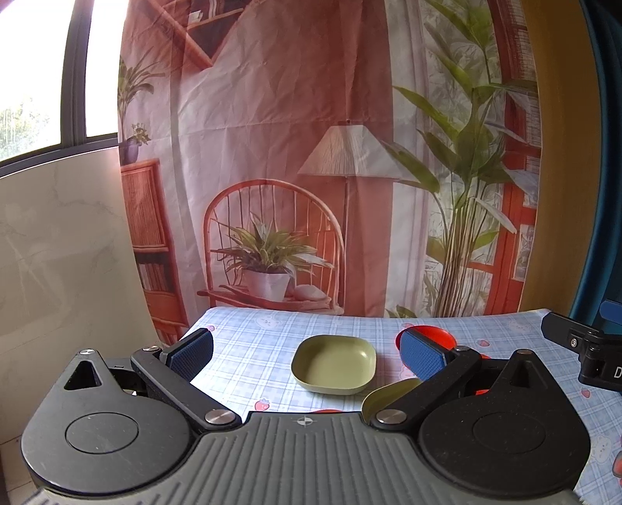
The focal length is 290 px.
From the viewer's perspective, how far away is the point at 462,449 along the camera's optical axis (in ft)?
0.145

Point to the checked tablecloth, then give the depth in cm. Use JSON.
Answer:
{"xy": [264, 342], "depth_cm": 58.2}

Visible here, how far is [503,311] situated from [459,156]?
41.3 cm

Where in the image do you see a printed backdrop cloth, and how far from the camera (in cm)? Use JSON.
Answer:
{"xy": [311, 155], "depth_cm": 63.5}

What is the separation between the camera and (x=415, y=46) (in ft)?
1.570

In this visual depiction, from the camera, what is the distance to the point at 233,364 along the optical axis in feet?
1.691

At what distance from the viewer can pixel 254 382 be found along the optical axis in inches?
18.54

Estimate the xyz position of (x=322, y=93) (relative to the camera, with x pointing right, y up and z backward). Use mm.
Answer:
(36, 369, -574)

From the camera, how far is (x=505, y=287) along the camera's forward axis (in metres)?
0.616

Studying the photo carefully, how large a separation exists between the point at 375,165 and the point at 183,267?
626mm

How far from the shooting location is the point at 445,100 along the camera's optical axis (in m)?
0.513

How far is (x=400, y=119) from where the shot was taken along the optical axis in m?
0.558

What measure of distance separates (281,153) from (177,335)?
2.425 ft

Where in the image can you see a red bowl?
(435,335)

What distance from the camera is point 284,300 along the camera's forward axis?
798 millimetres

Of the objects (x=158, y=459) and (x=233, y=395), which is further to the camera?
(x=233, y=395)

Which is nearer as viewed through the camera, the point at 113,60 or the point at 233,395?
the point at 233,395

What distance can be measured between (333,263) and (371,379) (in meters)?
0.350

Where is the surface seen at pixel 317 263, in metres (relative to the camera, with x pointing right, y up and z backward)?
(0.029, -0.006, -0.737)

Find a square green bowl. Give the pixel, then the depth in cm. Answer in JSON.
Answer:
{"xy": [334, 364], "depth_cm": 50.7}
